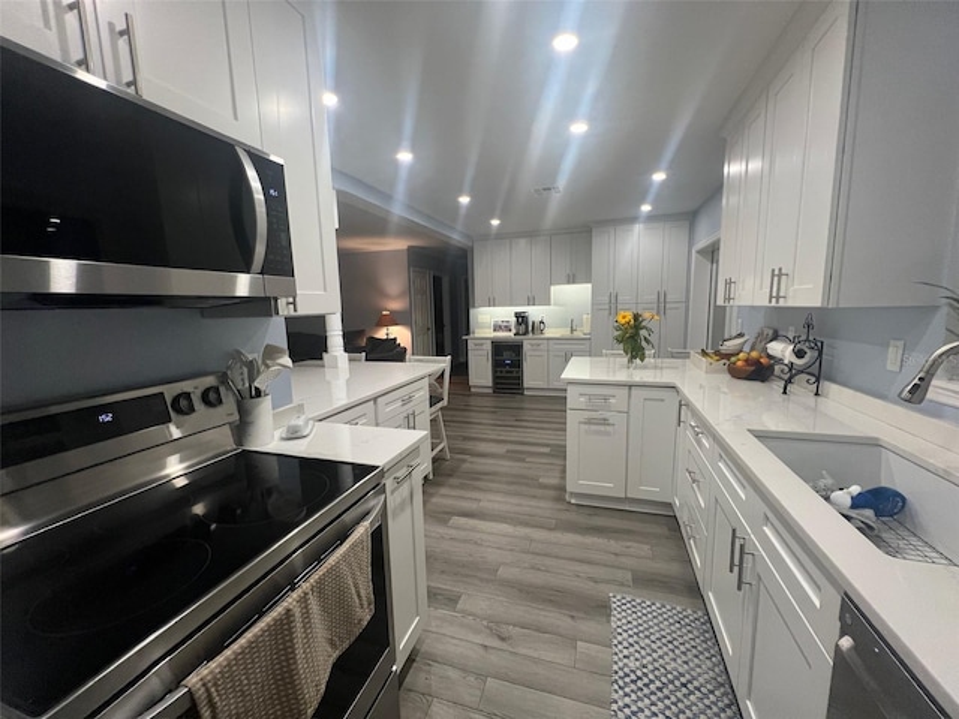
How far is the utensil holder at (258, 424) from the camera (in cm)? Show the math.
Endpoints: (256, 397), (256, 448)
Real size ≈ 17.6 cm
Size in pixels = 448 − 397 = 51 px
Focal length ≈ 390 px
Distance from the camera = focal length × real size / size in pixels = 390 × 17.6 / 51 = 134.6 cm
